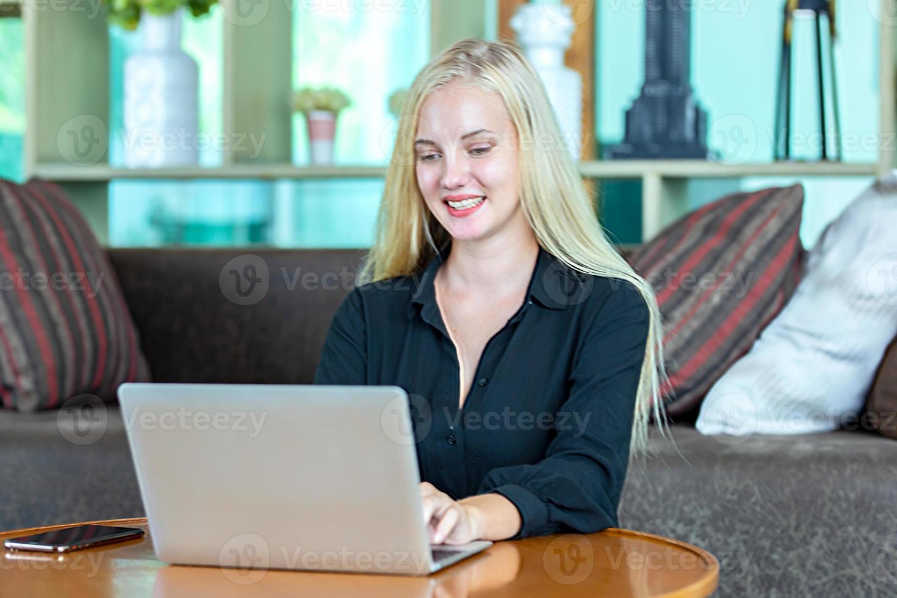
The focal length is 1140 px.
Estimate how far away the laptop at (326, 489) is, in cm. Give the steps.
Edges: (150, 538), (491, 543)
Physical size parallel to the image plane ≈ 30.1 cm
Size in pixels = √((491 - 150)² + (543 - 538)²) = 341 px
Depth = focal length × physical size / size in pixels = 1140 × 30.1 / 341 = 100.6 cm
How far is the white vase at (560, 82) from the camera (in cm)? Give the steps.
Edges: (518, 8), (580, 159)
Physical size parallel to the image plane ≈ 40.7 cm
Size in pixels = √((580 - 518)² + (159 - 8)²) = 163 px
Depth = focal length × physical size / size in pixels = 1140 × 40.7 / 163 = 284.7 cm
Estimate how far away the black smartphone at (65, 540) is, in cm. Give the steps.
Edges: (7, 549), (138, 528)
Physical size parallel to the image plane ≈ 14.0 cm
Size in pixels = √((138 - 7)² + (549 - 528)²) = 133 px
Depth = focal length × physical size / size in pixels = 1140 × 14.0 / 133 = 120.0 cm
